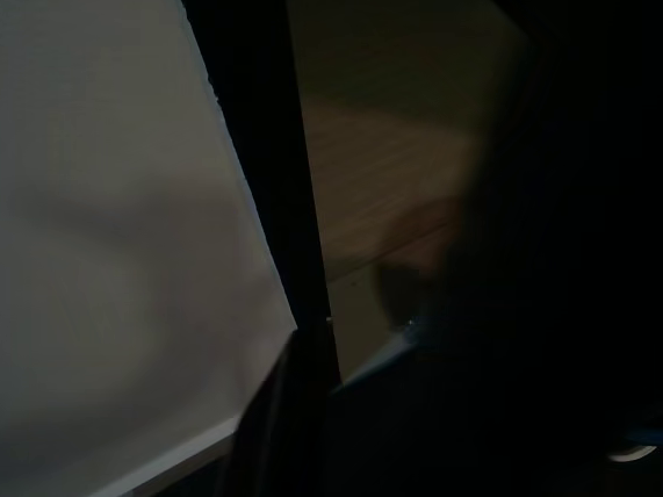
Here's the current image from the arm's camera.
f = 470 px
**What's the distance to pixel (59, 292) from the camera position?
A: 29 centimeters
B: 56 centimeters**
A: 29 centimeters

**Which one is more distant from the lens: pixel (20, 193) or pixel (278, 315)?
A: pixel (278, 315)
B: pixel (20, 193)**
A: pixel (278, 315)

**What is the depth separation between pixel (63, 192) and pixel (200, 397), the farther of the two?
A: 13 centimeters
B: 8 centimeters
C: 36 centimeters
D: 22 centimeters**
D: 22 centimeters

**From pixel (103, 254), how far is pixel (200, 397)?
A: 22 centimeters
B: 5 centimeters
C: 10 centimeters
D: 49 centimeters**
A: 22 centimeters

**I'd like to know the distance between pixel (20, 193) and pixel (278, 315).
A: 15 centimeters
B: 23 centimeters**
B: 23 centimeters

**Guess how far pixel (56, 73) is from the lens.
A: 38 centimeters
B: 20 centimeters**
B: 20 centimeters

